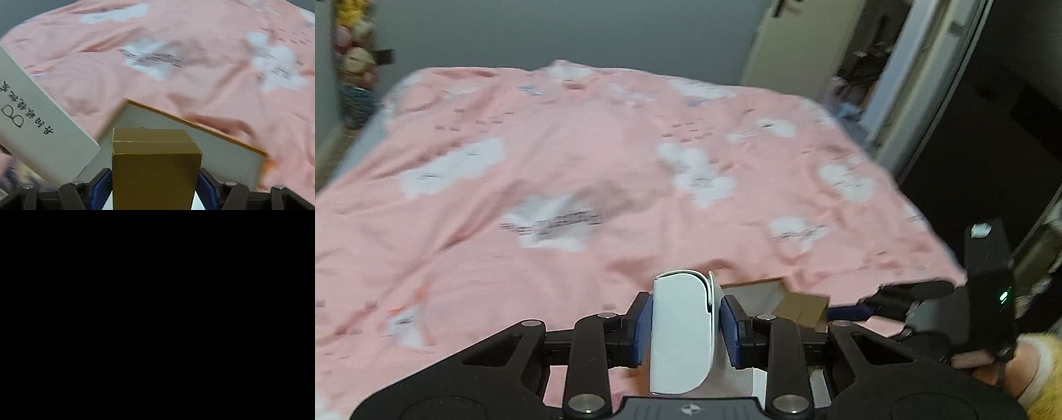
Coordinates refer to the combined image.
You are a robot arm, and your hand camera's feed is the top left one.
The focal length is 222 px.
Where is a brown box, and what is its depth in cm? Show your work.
Location: (155, 176)
Opposite edges: (112, 174), (197, 176)
Apparent size = √((197 − 112)² + (176 − 174)²) = 85 px
Physical size ≈ 4.5 cm
Depth = focal length × physical size ÷ apparent size = 222 × 4.5 ÷ 85 = 11.8 cm
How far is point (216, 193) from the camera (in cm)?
9.4
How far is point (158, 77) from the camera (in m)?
0.474
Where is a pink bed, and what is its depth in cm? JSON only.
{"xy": [218, 53], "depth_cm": 43.1}
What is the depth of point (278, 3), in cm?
70.7
